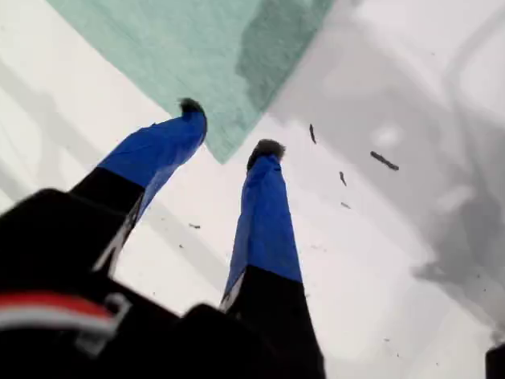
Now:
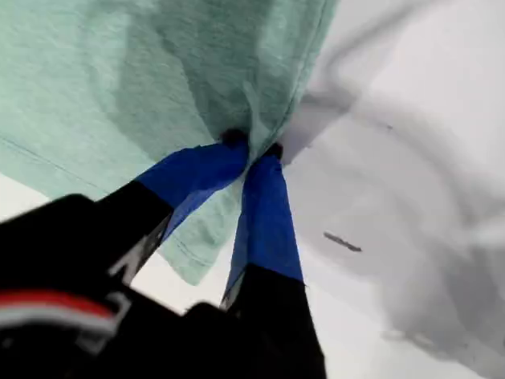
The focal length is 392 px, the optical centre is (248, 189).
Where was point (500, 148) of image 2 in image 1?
out of view
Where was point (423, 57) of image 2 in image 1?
out of view
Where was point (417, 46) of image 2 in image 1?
out of view
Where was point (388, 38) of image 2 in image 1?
out of view
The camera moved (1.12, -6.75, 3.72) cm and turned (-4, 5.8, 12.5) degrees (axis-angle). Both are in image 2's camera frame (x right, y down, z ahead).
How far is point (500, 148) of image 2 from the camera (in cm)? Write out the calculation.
In image 1: out of view, so can't triangulate
Depth by eye ≈ 12.1 cm
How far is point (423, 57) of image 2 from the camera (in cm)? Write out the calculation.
In image 1: out of view, so can't triangulate
Depth by eye ≈ 11.3 cm
